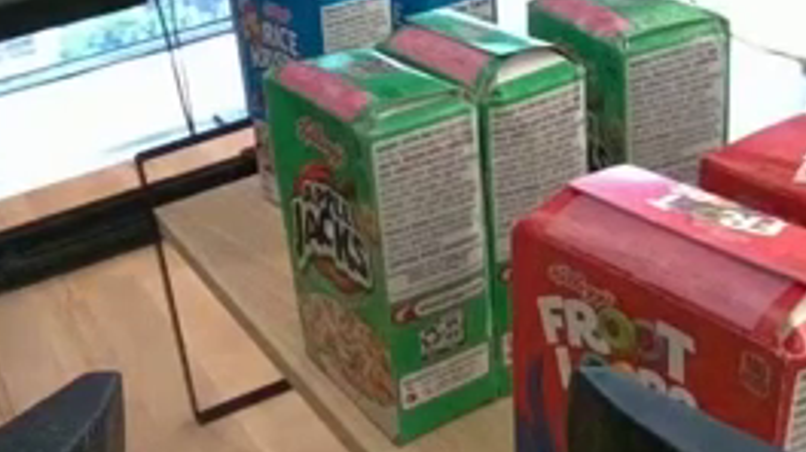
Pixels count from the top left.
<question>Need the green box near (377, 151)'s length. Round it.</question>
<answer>I'd guess 14 cm.</answer>
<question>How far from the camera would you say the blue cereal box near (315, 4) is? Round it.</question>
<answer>Around 43 cm.</answer>
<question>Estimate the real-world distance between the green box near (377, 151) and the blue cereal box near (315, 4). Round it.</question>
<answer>Looks like 15 cm.</answer>
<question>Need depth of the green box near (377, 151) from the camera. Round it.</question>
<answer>The green box near (377, 151) sits about 30 cm away.</answer>
